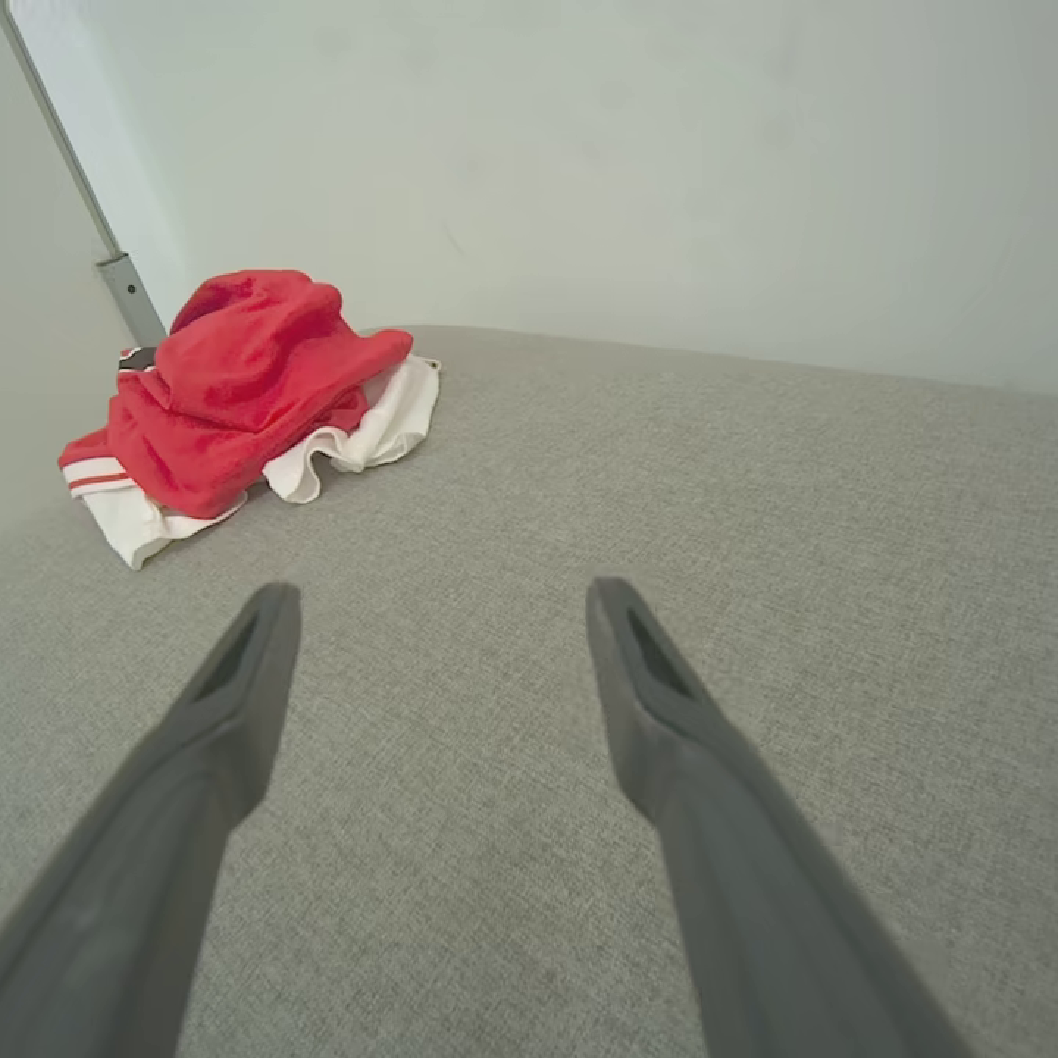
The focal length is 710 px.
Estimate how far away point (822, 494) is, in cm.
26.1
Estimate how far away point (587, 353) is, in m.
0.433
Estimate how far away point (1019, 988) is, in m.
0.135
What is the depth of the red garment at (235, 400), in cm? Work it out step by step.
Actual span ≈ 15.0 cm
Edge pixels: (160, 506), (320, 284)
Span in pixels = √((320 − 160)² + (506 − 284)²) = 274 px
Depth = focal length × actual span / span in pixels = 710 × 15.0 / 274 = 38.9 cm
